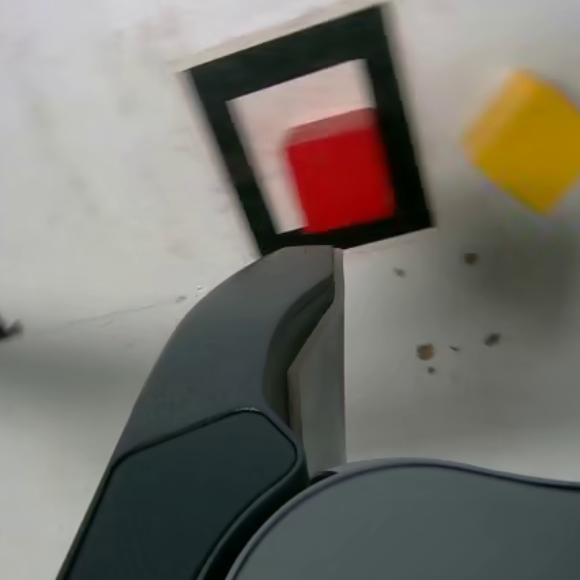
The range from the camera to the yellow cube at 537,138 is 234 mm.
The red cube at 339,173 is approximately 41 mm in width.
